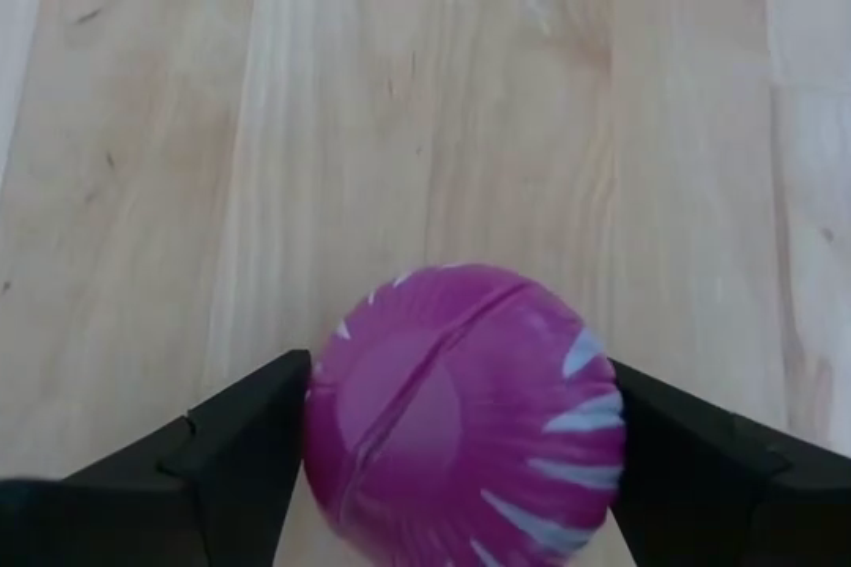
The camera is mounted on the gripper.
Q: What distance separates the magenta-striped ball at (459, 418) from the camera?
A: approximately 7.6 centimeters
